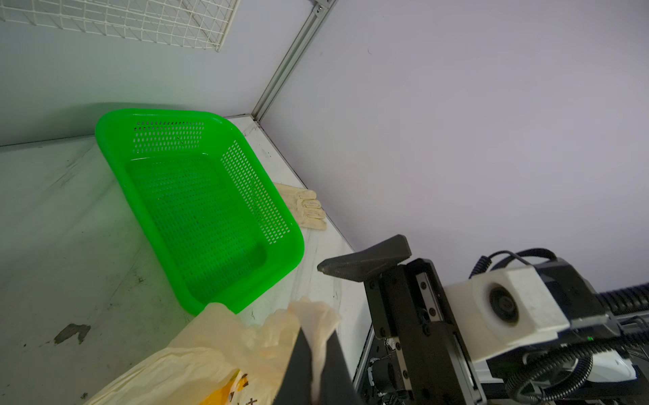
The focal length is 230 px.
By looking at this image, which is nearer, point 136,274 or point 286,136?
point 136,274

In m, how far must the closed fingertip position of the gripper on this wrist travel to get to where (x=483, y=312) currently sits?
0.120

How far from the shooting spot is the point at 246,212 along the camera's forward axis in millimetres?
556

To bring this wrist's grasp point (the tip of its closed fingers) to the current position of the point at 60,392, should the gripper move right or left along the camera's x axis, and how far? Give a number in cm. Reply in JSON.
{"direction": "left", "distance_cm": 30.7}

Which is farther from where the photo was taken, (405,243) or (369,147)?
(369,147)

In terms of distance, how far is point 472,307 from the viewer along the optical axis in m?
0.159

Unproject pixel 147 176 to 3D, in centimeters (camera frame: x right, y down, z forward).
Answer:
(-34.1, -4.3, 45.3)

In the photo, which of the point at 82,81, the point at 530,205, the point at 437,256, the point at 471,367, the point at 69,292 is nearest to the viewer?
the point at 471,367

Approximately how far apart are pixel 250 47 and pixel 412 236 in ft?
2.213

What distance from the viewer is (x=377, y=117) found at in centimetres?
64.9

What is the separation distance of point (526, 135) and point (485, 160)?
0.090 metres

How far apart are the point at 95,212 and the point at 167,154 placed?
0.170m

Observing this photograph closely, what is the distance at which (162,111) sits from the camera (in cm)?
43.6

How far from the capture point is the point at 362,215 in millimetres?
776

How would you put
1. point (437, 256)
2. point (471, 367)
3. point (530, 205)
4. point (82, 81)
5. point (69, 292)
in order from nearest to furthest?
point (471, 367) → point (69, 292) → point (82, 81) → point (530, 205) → point (437, 256)

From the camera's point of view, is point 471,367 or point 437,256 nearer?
point 471,367

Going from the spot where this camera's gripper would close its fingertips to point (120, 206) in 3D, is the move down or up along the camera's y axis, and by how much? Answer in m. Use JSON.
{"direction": "up", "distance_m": 0.040}

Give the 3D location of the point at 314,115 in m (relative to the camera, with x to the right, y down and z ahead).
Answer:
(-0.013, -0.251, 0.731)

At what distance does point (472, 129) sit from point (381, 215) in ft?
1.080

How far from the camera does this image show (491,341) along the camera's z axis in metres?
0.144

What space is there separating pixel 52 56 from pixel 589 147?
95.8cm

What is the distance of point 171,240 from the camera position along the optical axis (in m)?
0.426

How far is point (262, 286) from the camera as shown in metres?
0.395

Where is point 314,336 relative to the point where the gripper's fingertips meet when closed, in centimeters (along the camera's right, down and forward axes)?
(-0.1, -0.6, -1.4)

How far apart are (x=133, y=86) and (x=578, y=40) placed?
0.853m

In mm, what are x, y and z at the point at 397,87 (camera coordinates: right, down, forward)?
(206, -277, 602)

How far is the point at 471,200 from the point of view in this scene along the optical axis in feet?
2.019
